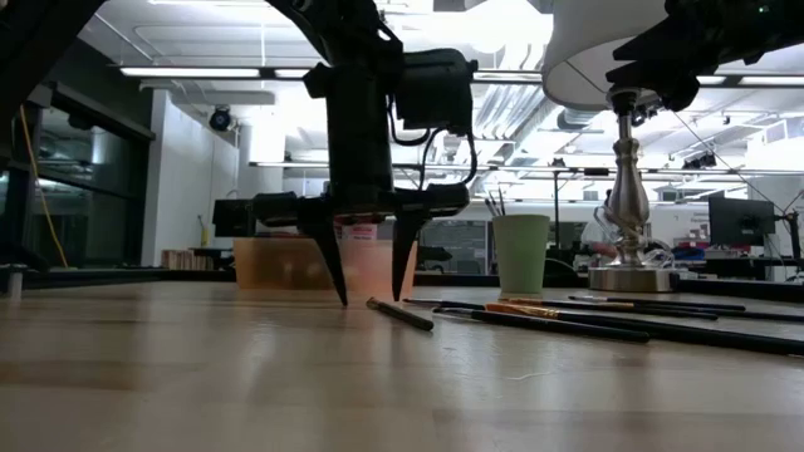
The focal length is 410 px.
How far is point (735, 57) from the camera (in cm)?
43.1
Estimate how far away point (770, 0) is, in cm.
40.8
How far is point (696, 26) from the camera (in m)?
0.397
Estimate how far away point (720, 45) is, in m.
0.417
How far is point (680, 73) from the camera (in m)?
0.470
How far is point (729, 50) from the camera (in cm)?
42.0
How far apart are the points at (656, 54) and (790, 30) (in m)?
0.124
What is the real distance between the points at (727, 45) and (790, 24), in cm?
5.9
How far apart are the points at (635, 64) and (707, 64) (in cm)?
7.0
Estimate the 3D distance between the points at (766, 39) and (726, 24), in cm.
7.1
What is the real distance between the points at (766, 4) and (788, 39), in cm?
4.3
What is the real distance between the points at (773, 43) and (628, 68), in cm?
12.9
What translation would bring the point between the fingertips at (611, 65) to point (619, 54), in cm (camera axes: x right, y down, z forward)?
-0.2, -0.4, -2.2
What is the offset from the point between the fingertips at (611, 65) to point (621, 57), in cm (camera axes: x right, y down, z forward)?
-0.1, 0.0, -2.4
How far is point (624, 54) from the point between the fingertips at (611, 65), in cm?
2.5
